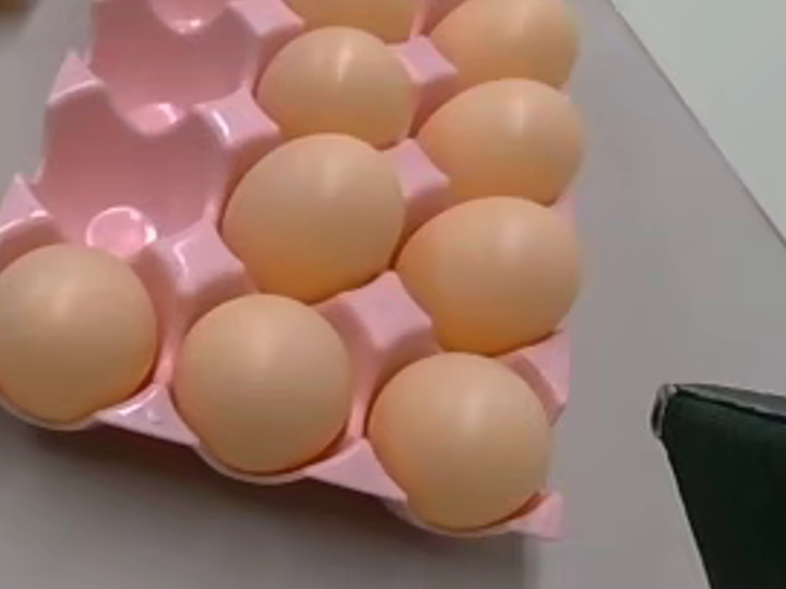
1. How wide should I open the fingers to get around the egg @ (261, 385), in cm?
Edge to edge, the egg @ (261, 385) spans 3.5 centimeters.
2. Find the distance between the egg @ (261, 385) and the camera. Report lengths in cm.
The egg @ (261, 385) has a depth from the camera of 22.5 centimeters.
